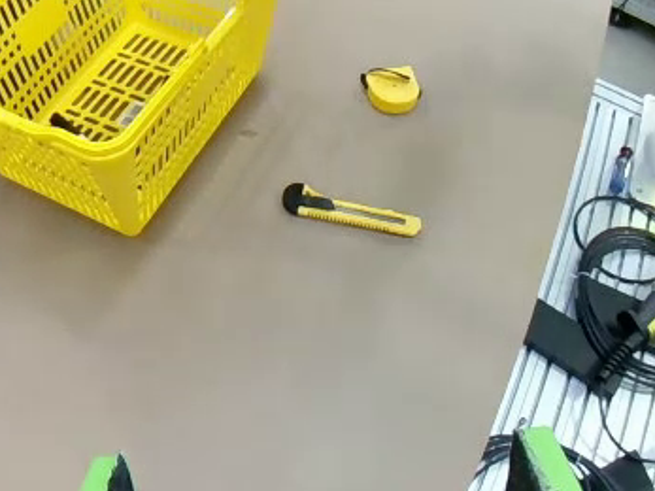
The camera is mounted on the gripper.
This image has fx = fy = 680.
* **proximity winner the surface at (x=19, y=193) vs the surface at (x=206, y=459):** surface at (x=206, y=459)
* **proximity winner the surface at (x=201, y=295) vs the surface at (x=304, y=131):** surface at (x=201, y=295)
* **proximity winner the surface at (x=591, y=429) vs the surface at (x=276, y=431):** surface at (x=276, y=431)
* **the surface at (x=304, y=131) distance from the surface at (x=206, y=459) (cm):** 37.8
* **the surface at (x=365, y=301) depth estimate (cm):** 65.8
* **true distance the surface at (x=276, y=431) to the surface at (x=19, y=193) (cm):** 37.5
